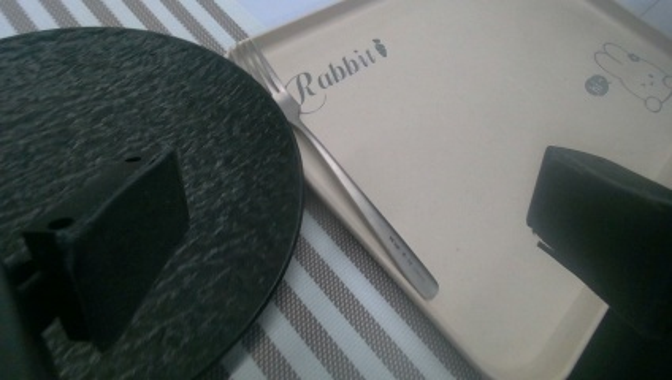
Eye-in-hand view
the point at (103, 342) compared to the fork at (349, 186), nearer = point at (103, 342)
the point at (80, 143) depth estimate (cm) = 18.1
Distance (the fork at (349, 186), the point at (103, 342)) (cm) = 15.2
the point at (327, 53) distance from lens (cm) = 25.5
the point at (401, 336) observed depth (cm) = 17.4
